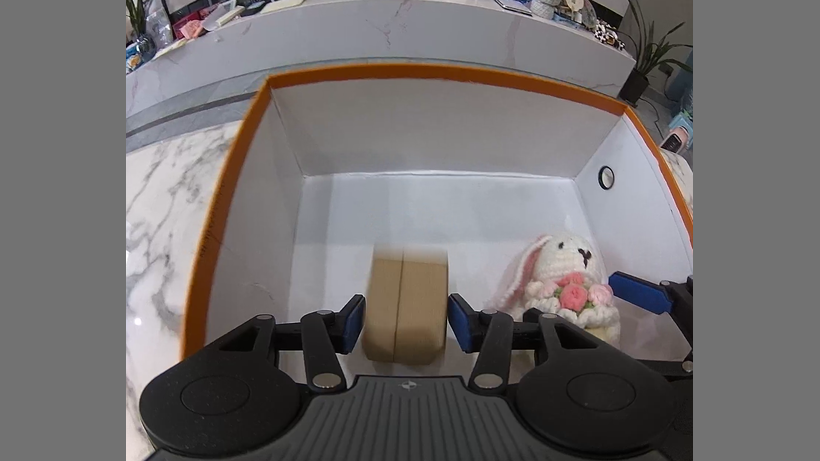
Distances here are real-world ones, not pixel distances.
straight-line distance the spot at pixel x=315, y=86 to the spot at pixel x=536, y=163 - 20.8 cm
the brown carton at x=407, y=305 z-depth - 14.0 cm
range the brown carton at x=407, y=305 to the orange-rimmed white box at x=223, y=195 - 11.0 cm
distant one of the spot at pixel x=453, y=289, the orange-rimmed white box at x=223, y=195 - the spot at pixel x=453, y=289
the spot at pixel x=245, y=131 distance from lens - 13.0 cm
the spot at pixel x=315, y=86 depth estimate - 15.8 cm
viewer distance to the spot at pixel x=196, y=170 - 25.3 cm
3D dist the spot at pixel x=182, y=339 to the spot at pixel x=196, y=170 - 27.3 cm
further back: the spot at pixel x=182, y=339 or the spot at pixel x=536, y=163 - the spot at pixel x=536, y=163
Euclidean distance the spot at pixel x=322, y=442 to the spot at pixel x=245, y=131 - 15.3 cm
